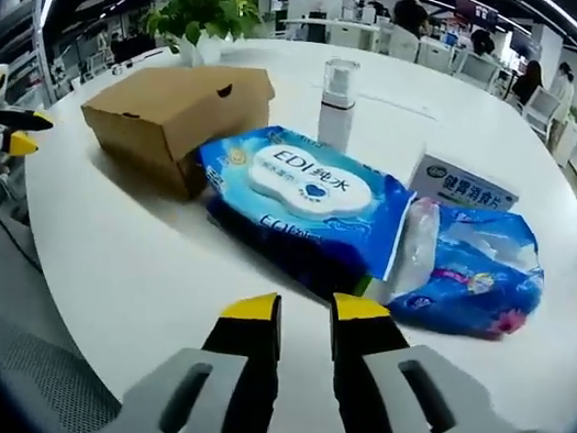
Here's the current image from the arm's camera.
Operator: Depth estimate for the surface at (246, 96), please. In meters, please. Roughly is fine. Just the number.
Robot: 0.22
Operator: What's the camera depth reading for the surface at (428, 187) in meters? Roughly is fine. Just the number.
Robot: 0.19
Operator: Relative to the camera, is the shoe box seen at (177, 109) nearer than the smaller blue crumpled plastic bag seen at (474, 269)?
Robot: no
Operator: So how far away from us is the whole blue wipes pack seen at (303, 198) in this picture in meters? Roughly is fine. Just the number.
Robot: 0.17
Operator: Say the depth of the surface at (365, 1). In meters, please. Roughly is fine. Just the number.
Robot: 3.27
